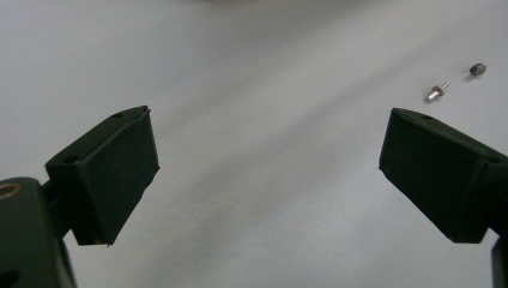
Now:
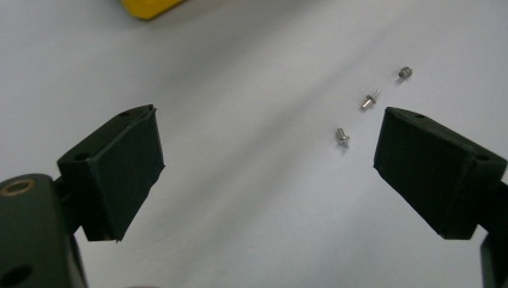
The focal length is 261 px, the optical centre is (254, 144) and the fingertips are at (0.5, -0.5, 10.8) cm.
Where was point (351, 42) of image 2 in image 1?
[417, 36]
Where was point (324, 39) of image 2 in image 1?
[386, 30]
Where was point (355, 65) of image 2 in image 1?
[420, 57]
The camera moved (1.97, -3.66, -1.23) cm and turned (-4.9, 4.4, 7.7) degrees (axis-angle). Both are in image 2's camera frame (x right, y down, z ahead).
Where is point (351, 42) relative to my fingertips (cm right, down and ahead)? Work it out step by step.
Same point in image 1: (417, 36)
Lens distortion: small
Corrected for the turn = (417, 36) rotated by (4.9, -4.4, -7.7) degrees = (380, -6)
Shift in y = -6 - 42 = -48 px
Pixels from centre = -6 - 144 = -150 px
Depth = (focal length * move down - pixels from centre * move ahead) / shift = (261 * (-3.66) - (-150) * (-1.23)) / (-48) = (-955.26 - 184.5) / (-48) = -1139.76 / (-48) = 23.7 cm
Right of the camera ~ 9.0 cm
Down from the camera ~ -9.3 cm
From the fingertips = (right, down, depth) - fingertips = (9.0, -9.3, 23.7) - (0.5, -0.5, 10.8) = (8.5, -8.8, 12.9) cm
Between the fingers? no
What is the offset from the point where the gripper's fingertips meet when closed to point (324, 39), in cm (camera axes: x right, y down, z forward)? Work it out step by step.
Same point in image 1: (386, 30)
Lens distortion: small
Corrected for the turn = (386, 30) rotated by (4.9, -4.4, -7.7) degrees = (349, -9)
Shift in y = -9 - 39 = -48 px
Pixels from centre = -9 - 144 = -153 px
Depth = (focal length * move down - pixels from centre * move ahead) / shift = (261 * (-3.66) - (-153) * (-1.23)) / (-48) = (-955.26 - 188.19) / (-48) = -1143.45 / (-48) = 23.8 cm
Right of the camera = (x - centre x) * depth / focal length = (324 - 254) * 23.8 / 261 = 6.4 cm
Down from the camera = (y - centre y) * depth / focal length = (39 - 144) * 23.8 / 261 = -9.6 cm
From the fingertips = (right, down, depth) - fingertips = (6.4, -9.6, 23.8) - (0.5, -0.5, 10.8) = (5.9, -9.1, 13.0) cm
Between the fingers? no
